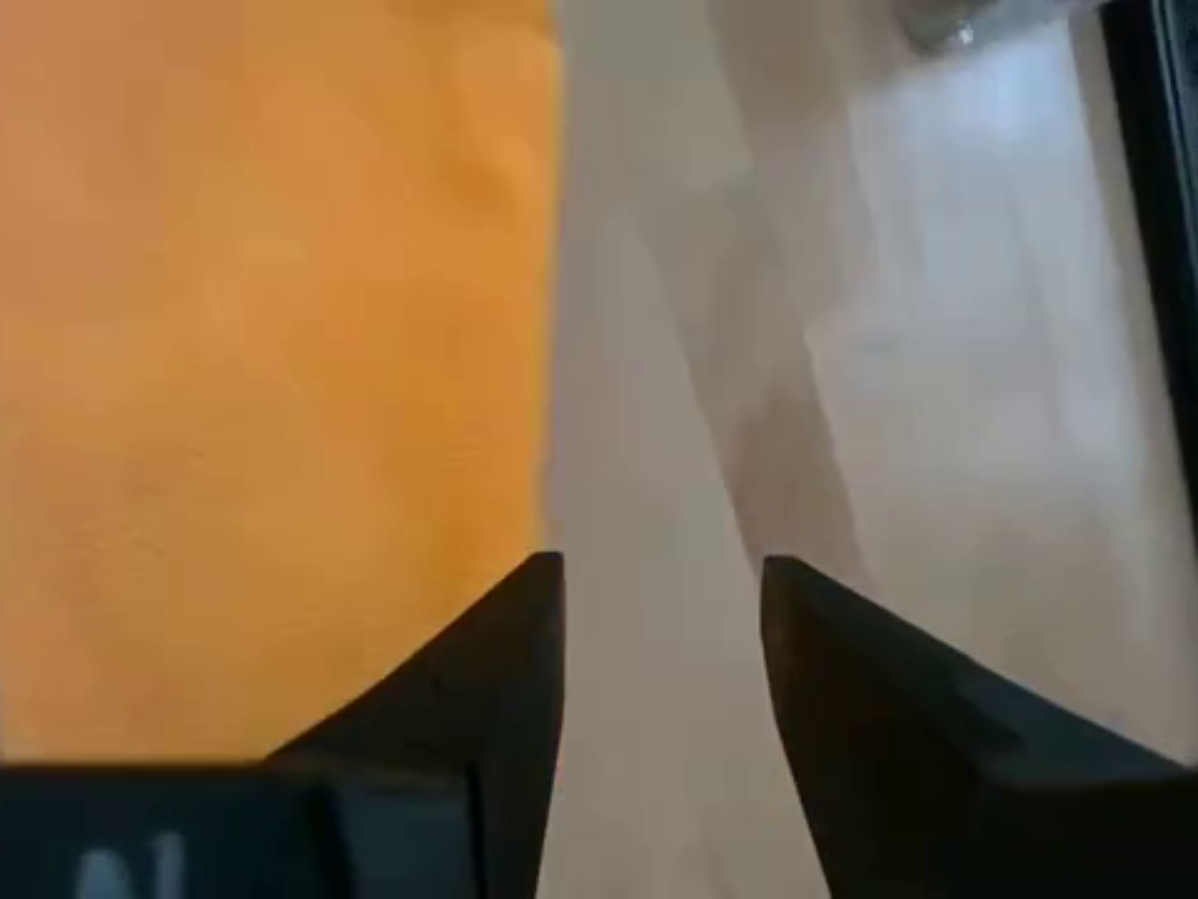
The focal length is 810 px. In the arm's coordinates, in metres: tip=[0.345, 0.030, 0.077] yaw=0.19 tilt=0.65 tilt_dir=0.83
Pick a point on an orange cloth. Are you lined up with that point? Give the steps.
Orange cloth: at (250, 171)
Going straight down, the gripper lands at: (452, 534)
Error right in the image ≈ -0.043 m
Error up in the image ≈ 0.072 m
Image right, in the arm's axes = (cos(yaw), sin(yaw)) = (cos(0.19), sin(0.19)) = (0.982, 0.189)
Image up, in the arm's axes = (-sin(yaw), cos(yaw)) = (-0.189, 0.982)
Move = error right × image right + error up × image up = -0.043 × (0.982, 0.189) + 0.072 × (-0.189, 0.982) = (-0.056, 0.063) m
Goal = tip + move = (0.345, 0.030) + (-0.056, 0.063) = (0.289, 0.093) m
Length of the move = √((-0.056)² + 0.063²) = 0.084 m
Lined up (within 0.02 m)? 0.084 ≥ 0.02, so no
